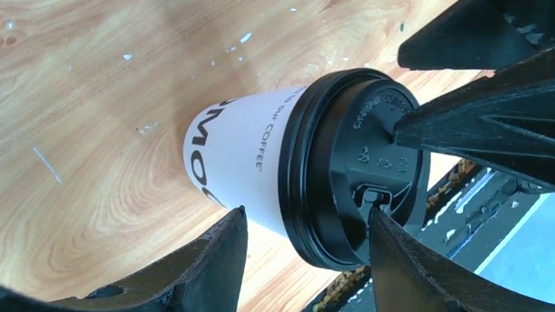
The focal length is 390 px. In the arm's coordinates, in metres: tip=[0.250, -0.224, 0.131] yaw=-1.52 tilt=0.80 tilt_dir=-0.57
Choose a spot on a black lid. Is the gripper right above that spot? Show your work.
Black lid: pixel (351, 173)
Where the gripper would land: (308, 215)
Gap right in the image ≈ 0.017 m
Gap up in the image ≈ 0.016 m
Image right, in the arm's axes = (cos(yaw), sin(yaw)) = (cos(-1.52), sin(-1.52)) = (0.051, -0.999)
Image up, in the arm's axes = (-sin(yaw), cos(yaw)) = (0.999, 0.051)
Move = gap right × image right + gap up × image up = 0.017 × (0.051, -0.999) + 0.016 × (0.999, 0.051) = (0.017, -0.016) m
Goal = tip + move = (0.250, -0.224) + (0.017, -0.016) = (0.267, -0.240) m
Length of the move = √(0.017² + (-0.016)²) = 0.023 m
Lined up (within 0.02 m)? 0.023 ≥ 0.02, so no
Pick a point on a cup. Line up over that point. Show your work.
Cup: pixel (292, 155)
Where the gripper would land: (308, 215)
Gap right in the image ≈ -0.003 m
Gap up in the image ≈ 0.023 m
Image right, in the arm's axes = (cos(yaw), sin(yaw)) = (cos(-1.52), sin(-1.52)) = (0.051, -0.999)
Image up, in the arm's axes = (-sin(yaw), cos(yaw)) = (0.999, 0.051)
Move = gap right × image right + gap up × image up = -0.003 × (0.051, -0.999) + 0.023 × (0.999, 0.051) = (0.023, 0.004) m
Goal = tip + move = (0.250, -0.224) + (0.023, 0.004) = (0.273, -0.220) m
Length of the move = √(0.023² + 0.004²) = 0.023 m
Lined up to begin with (within 0.02 m)? 0.023 ≥ 0.02, so no
